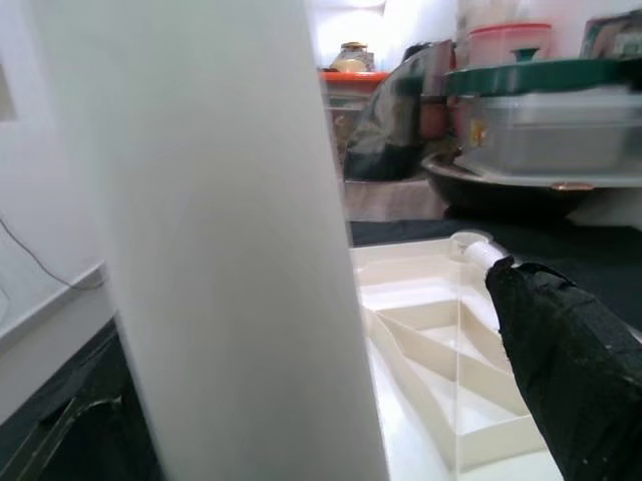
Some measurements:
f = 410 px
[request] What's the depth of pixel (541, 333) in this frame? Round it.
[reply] ~0.08 m
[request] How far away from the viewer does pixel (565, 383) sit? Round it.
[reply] ~0.07 m
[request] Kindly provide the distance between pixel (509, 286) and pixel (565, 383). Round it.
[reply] ~0.03 m
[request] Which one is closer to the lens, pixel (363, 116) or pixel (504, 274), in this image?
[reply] Pixel (504, 274)
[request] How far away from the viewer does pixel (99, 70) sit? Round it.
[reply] ~0.05 m
